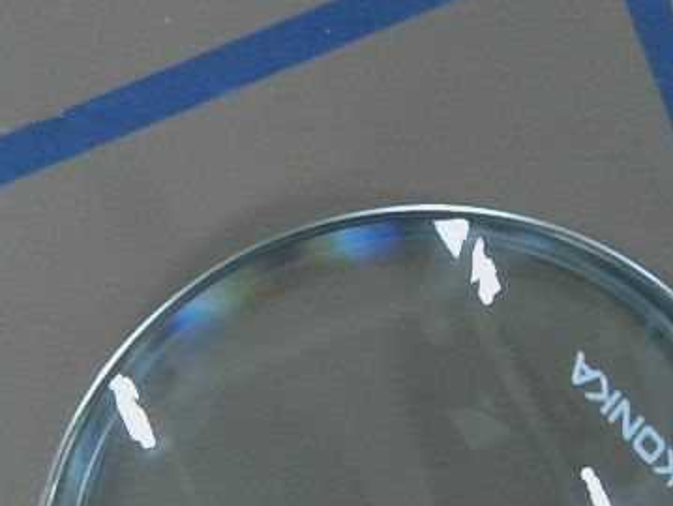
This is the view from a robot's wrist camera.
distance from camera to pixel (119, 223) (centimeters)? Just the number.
21.1
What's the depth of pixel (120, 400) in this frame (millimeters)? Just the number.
216
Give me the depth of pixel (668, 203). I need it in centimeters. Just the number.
21.4
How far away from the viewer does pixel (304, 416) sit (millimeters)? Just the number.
218
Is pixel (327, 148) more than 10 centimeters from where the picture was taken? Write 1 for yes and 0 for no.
1
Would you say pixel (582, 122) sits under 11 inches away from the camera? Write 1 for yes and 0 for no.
1
